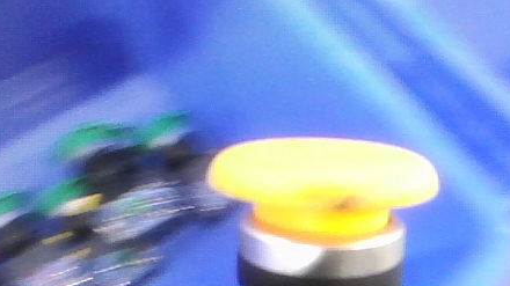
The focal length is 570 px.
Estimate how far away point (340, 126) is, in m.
0.291
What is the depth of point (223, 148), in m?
0.393
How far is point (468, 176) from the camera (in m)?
0.258
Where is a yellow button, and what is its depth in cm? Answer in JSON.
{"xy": [328, 188], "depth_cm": 8.8}
